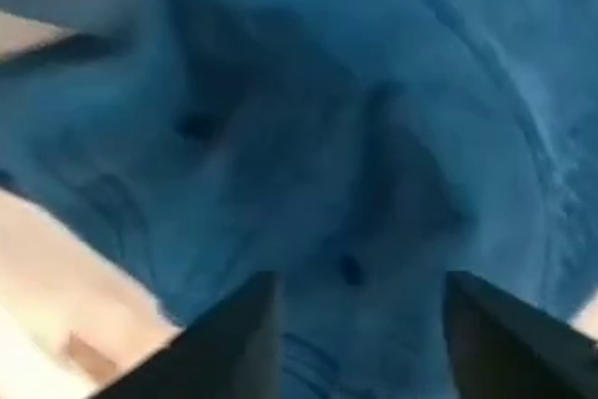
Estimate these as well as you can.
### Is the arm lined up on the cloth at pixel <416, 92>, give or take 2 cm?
No

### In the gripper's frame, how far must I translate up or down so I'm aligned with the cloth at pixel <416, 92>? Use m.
0.035 m up

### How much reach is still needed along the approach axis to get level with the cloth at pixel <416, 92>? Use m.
0.013 m

